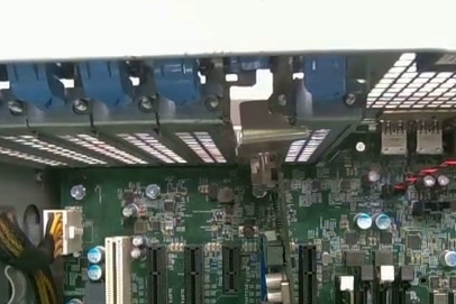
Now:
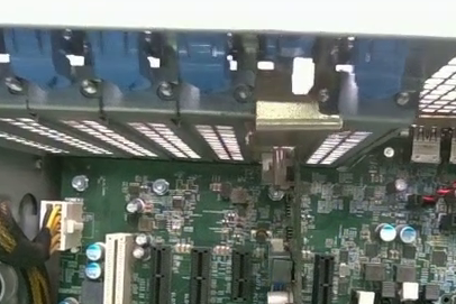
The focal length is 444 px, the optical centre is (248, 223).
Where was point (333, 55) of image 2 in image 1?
[290, 65]
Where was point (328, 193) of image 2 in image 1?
[308, 188]
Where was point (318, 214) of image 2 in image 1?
[300, 208]
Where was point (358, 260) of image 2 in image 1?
[339, 249]
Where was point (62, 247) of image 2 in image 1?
[65, 251]
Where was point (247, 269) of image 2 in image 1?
[237, 263]
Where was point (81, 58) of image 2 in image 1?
[71, 81]
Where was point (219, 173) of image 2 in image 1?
[205, 175]
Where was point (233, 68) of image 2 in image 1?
[202, 82]
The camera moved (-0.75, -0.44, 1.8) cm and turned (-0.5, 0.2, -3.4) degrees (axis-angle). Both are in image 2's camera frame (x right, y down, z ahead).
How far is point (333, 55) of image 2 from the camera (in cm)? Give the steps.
Match in image 1: (290, 65)
Lens distortion: small
Corrected for the turn = (290, 65) rotated by (0.5, -0.2, 3.4) degrees = (298, 63)
Disparity in x = 298 - 333 = -35 px
Pixels from centre = 298 - 248 = 50 px
Depth = (focal length * move right - pixels from centre * move ahead) / disparity = (444 * (-0.75) - 50 * 1.8) / (-35) = (-333 - 90) / (-35) = -423 / (-35) = 12.1 cm
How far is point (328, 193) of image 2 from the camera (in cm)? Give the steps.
Match in image 1: (308, 188)
Lens distortion: small
Corrected for the turn = (308, 188) rotated by (0.5, -0.2, 3.4) degrees = (309, 188)
Disparity in x = 309 - 328 = -19 px
Pixels from centre = 309 - 248 = 61 px
Depth = (focal length * move right - pixels from centre * move ahead) / disparity = (444 * (-0.75) - 61 * 1.8) / (-19) = (-333 - 109.8) / (-19) = -442.8 / (-19) = 23.3 cm
